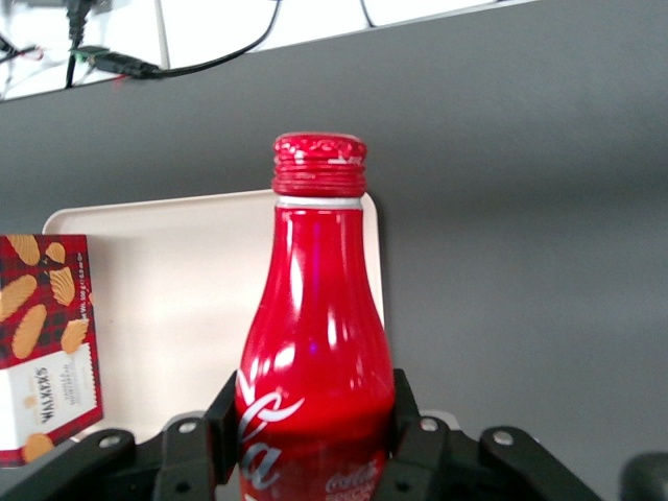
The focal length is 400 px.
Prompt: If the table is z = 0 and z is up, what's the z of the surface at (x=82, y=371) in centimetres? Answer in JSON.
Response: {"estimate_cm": 3.7}

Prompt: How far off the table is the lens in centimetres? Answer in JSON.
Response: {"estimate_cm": 40.9}

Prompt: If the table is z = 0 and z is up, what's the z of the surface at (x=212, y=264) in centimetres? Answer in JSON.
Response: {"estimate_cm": 0.0}

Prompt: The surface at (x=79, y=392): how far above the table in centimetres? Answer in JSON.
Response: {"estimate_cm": 4.3}

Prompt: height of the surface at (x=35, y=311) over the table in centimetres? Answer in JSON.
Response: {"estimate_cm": 8.5}

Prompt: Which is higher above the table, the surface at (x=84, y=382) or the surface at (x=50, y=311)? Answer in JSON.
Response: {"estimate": "surface at (x=50, y=311)"}

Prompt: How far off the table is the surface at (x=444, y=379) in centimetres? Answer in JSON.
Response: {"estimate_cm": 0.0}

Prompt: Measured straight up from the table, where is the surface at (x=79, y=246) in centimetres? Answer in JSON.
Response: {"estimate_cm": 2.2}

